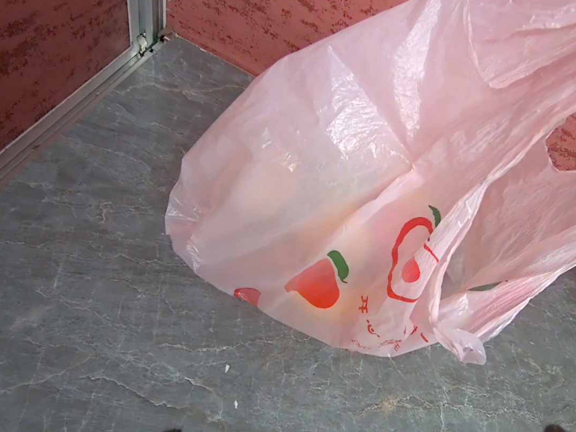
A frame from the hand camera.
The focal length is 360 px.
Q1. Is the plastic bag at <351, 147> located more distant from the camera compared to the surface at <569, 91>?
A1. Yes

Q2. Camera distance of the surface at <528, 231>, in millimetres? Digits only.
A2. 218

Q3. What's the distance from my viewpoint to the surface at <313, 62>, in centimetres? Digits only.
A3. 24.8

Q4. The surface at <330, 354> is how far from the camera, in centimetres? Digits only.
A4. 34.6

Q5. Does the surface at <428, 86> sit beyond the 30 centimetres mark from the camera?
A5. No

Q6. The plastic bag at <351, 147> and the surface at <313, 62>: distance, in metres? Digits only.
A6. 0.058

